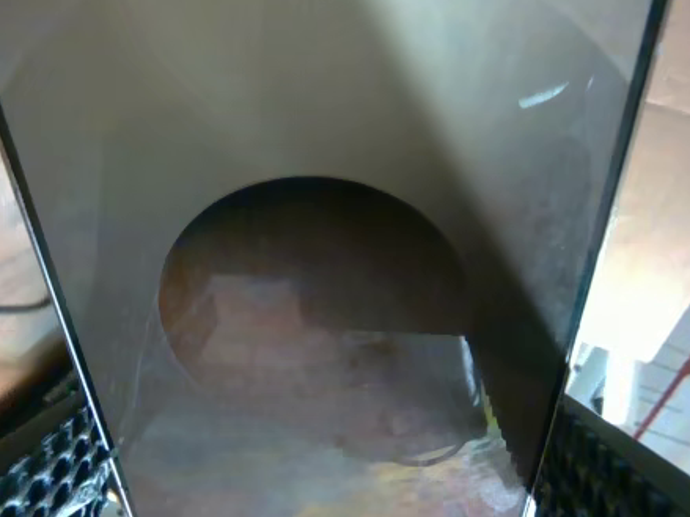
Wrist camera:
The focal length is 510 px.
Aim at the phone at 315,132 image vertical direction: up
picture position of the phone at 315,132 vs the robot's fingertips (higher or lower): higher
